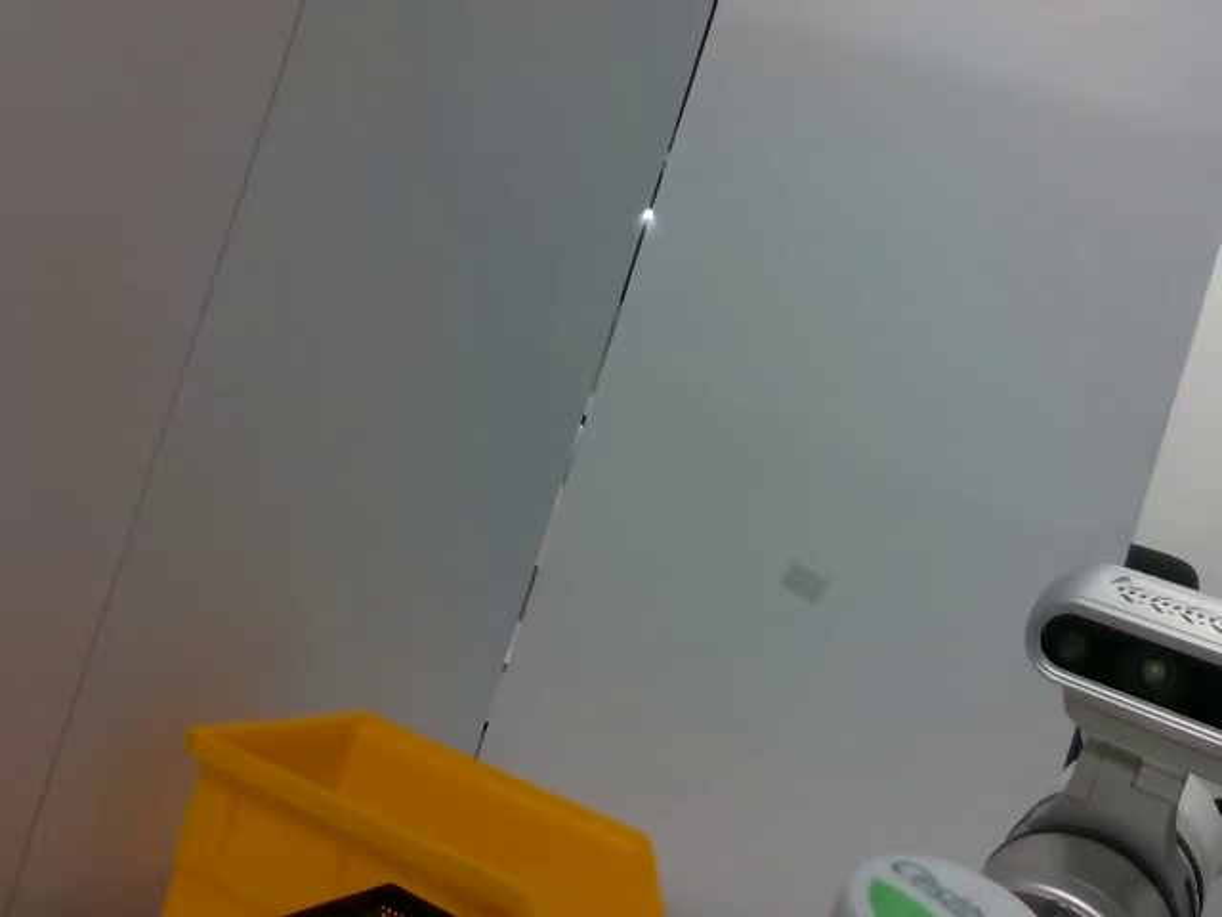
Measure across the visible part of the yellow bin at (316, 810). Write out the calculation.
True size ≈ 19.4 cm
Edge pixels: (188, 815), (598, 815)
Apparent size = 598 − 188 = 410 px
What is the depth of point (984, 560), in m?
0.808
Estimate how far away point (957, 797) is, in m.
0.798
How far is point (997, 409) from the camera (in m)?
0.815
